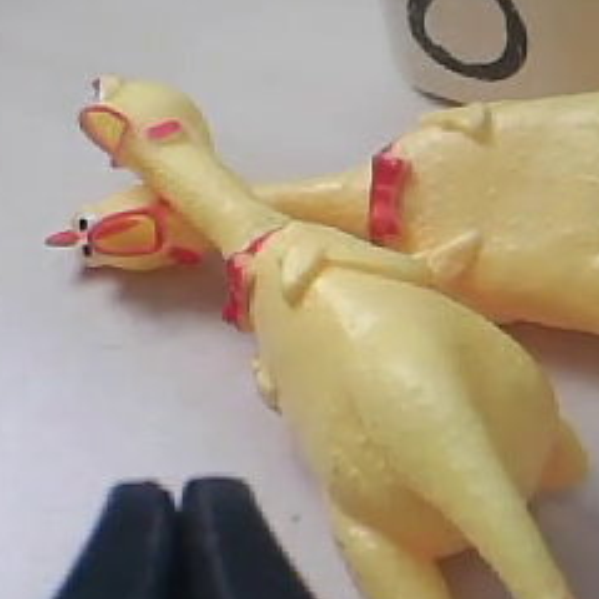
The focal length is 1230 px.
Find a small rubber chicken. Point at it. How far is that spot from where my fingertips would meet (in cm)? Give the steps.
Where the fingertips would meet: at (172, 567), depth ≈ 12.0 cm
Small rubber chicken: at (428, 428), depth ≈ 34.2 cm
Forward = object depth - fingertip depth = 34.2 - 12.0 = 22.2 cm
Right of the fingertips ≈ 7.0 cm
Down from the fingertips ≈ 2.0 cm
Total distance = √(forward² + right² + down²) = √(22.2² + 7.0² + 2.0²) = 23.4 cm
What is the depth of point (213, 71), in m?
0.682
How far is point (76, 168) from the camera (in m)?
0.637
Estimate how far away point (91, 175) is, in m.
0.627
